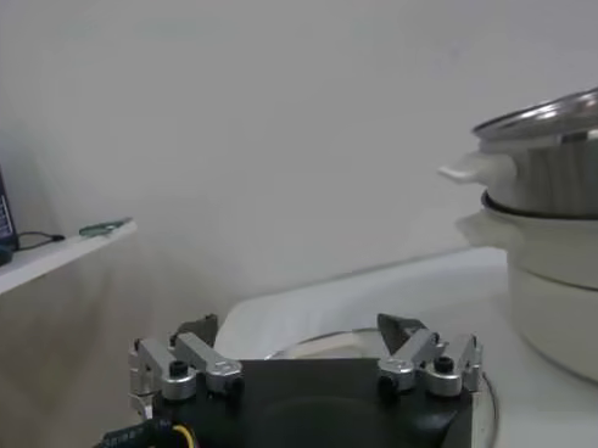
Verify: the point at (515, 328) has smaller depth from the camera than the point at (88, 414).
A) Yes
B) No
A)
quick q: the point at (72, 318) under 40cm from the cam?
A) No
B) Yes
A)
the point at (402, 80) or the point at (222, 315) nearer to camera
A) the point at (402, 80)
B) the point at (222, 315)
A)
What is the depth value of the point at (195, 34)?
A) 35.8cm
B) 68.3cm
B)
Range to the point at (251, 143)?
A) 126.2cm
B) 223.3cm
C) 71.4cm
C)
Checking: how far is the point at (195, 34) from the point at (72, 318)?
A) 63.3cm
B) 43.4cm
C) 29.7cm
A)
